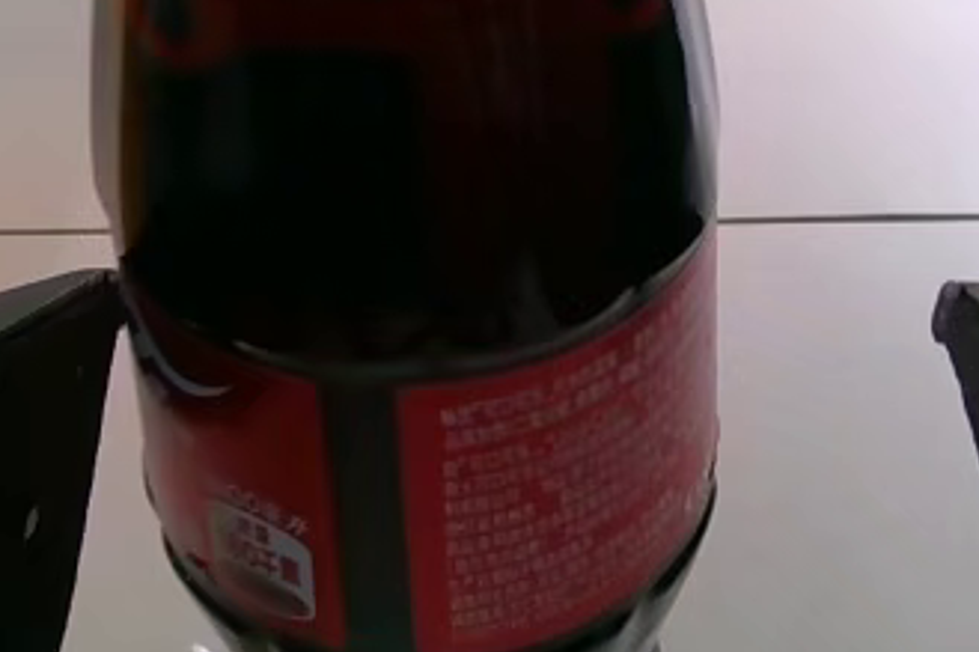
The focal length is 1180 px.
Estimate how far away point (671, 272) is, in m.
0.084
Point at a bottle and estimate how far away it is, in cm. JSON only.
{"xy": [453, 328], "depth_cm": 7.7}
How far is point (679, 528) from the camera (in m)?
0.102
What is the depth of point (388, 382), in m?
0.078
